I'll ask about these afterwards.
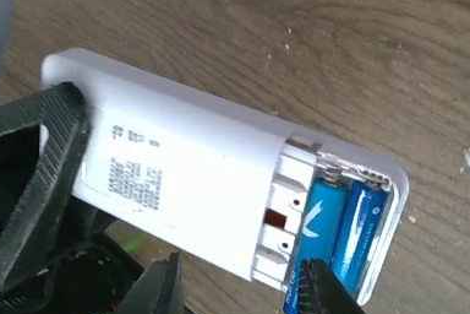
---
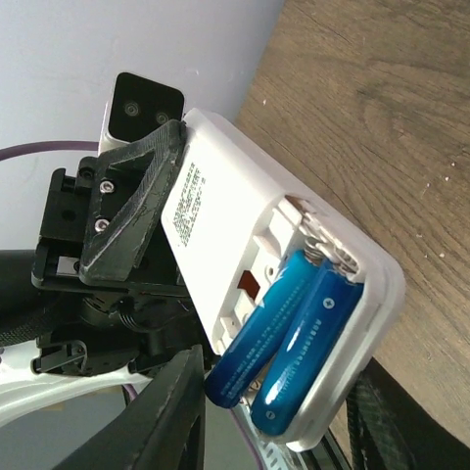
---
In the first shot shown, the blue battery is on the right.
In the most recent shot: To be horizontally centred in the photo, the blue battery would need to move left.
